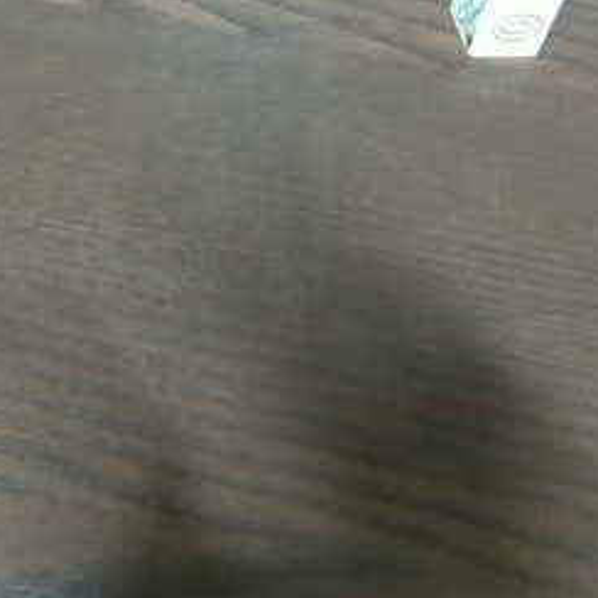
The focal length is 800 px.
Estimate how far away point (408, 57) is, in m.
0.31
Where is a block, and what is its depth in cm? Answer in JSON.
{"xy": [508, 1], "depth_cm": 29.3}
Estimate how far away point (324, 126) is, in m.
0.28
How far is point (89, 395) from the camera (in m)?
0.22
